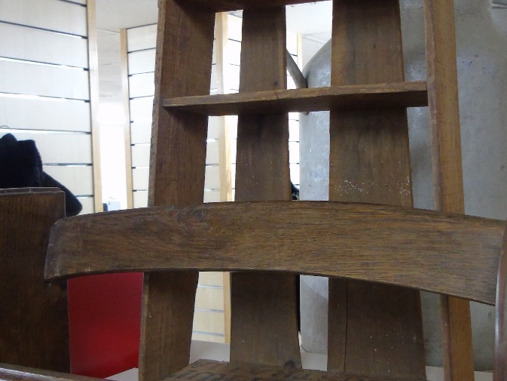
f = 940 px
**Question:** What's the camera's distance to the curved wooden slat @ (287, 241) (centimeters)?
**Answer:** About 63.3cm.

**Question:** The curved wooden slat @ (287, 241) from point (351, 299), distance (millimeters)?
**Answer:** I'd say 177mm.

